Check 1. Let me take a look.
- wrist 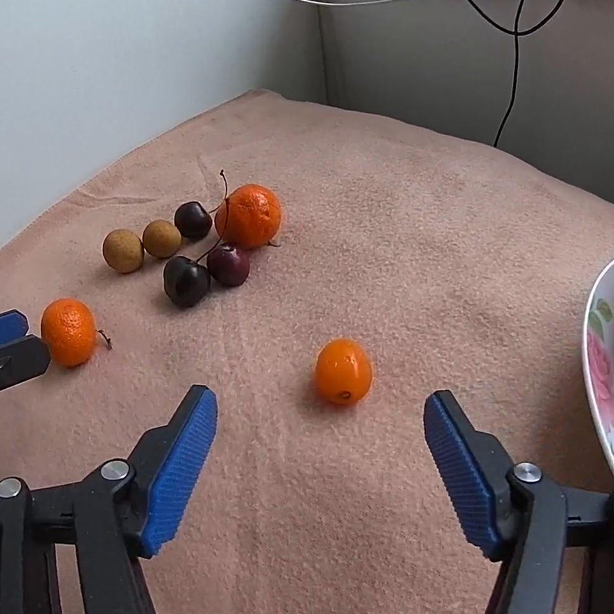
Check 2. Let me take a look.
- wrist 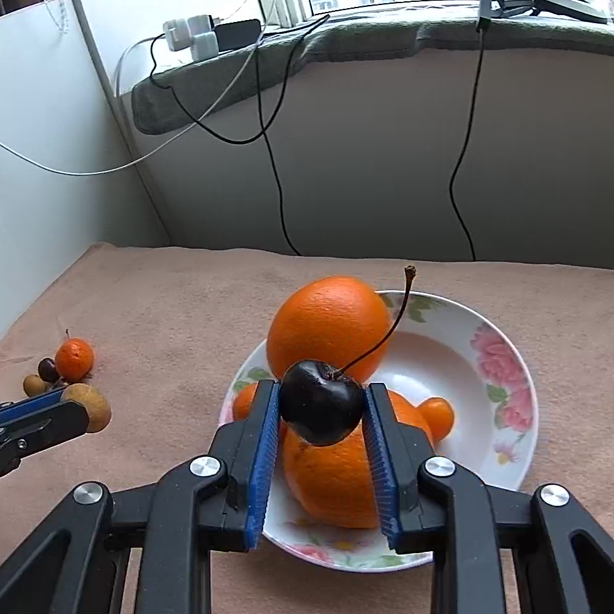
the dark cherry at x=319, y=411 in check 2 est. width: 27 millimetres.
